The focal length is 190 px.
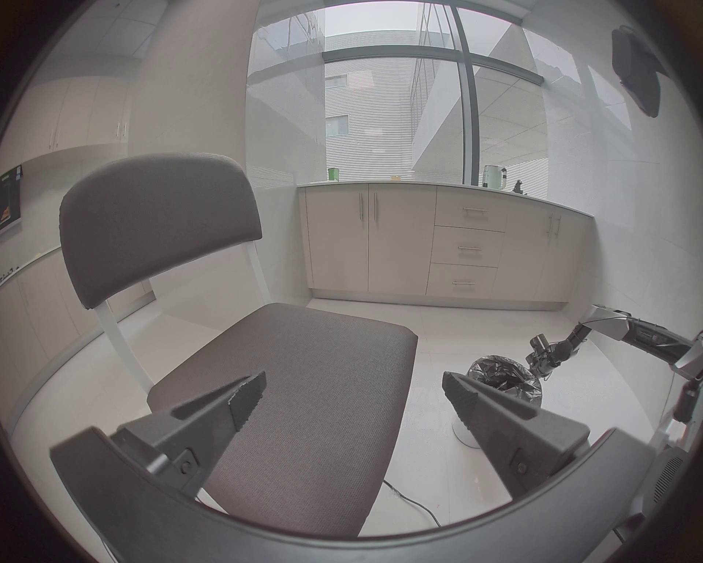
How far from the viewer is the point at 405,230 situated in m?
1.032

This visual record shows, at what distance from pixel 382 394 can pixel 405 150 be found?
1.669 m

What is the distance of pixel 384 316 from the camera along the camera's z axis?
3.829 feet

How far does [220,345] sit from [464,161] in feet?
5.923

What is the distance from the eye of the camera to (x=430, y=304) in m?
1.237

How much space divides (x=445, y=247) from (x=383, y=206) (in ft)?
1.400

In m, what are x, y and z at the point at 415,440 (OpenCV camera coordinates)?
(0.209, 0.517, 0.489)

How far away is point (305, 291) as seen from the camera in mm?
1268

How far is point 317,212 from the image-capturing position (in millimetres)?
1075

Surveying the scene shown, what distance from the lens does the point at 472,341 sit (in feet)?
2.957

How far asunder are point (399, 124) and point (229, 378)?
5.966 feet

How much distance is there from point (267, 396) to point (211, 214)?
0.329 metres

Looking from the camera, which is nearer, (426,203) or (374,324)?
(374,324)

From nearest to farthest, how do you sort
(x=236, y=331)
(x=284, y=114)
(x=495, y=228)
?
(x=236, y=331), (x=284, y=114), (x=495, y=228)

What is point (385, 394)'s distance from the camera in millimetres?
220

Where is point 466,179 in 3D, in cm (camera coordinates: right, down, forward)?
(90.7, -80.3, 124.0)

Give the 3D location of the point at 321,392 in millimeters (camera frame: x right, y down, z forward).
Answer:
(-38, 143, 223)

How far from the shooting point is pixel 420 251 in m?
1.064

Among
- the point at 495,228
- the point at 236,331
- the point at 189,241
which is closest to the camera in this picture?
the point at 189,241

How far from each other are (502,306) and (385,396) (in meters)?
1.385

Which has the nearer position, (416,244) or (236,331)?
(236,331)

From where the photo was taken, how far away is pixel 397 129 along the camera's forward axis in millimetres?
1254
